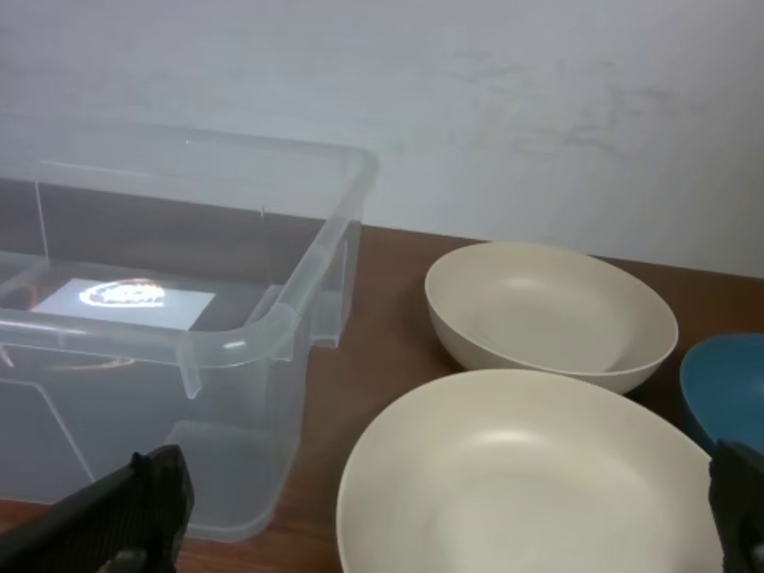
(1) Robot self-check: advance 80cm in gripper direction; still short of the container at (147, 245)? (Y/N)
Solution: N
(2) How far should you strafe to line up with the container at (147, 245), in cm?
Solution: left 26.0cm
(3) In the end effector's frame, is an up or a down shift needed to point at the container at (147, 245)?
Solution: down
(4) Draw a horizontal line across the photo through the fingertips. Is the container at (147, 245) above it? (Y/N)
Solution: Y
